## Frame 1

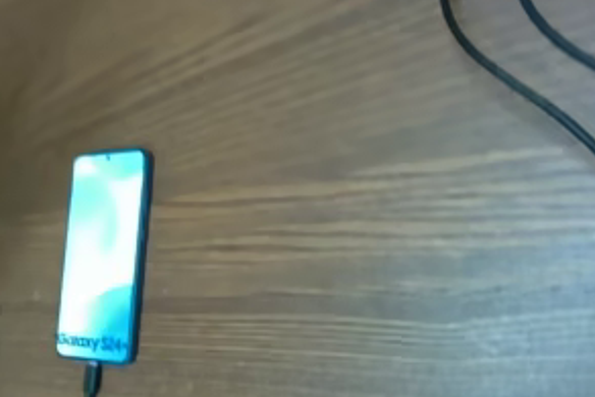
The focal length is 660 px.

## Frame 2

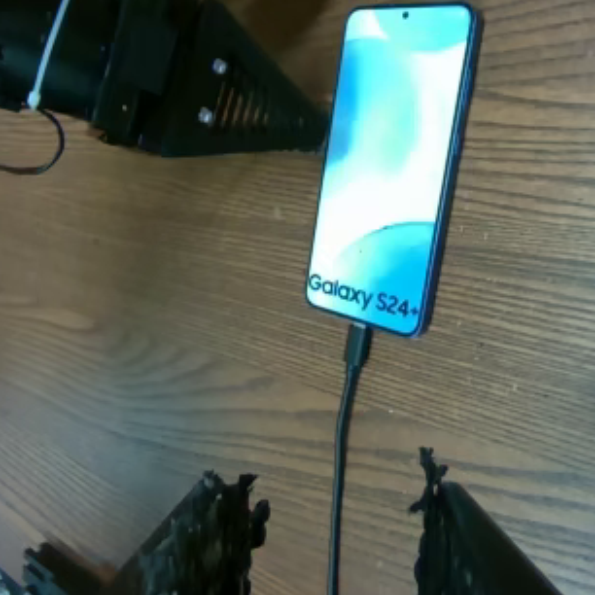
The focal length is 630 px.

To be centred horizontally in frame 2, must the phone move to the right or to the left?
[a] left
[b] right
[a]
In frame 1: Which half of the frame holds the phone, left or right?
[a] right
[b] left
[b]
